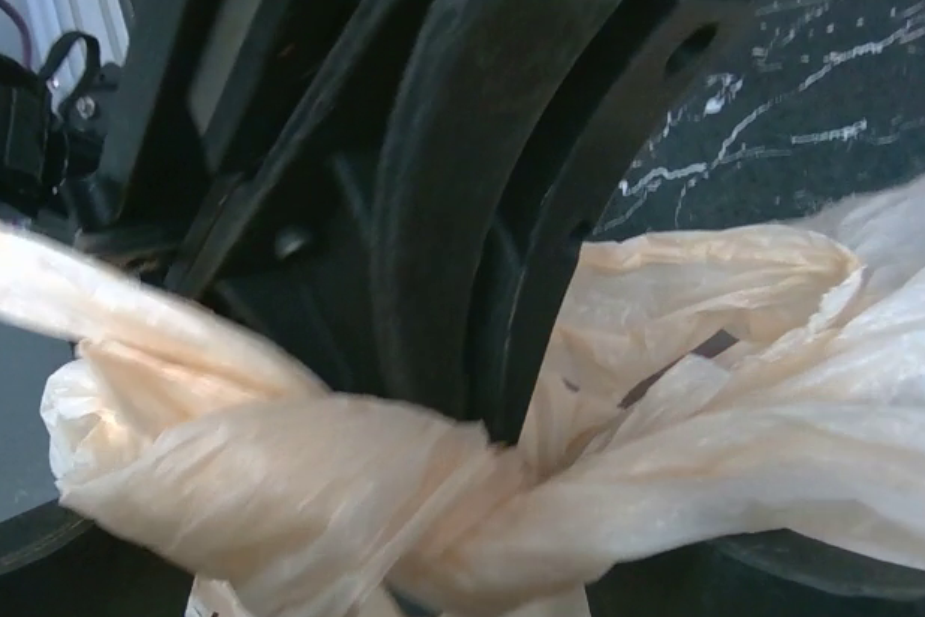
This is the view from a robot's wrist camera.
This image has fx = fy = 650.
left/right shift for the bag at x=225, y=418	left: 2.2 centimetres
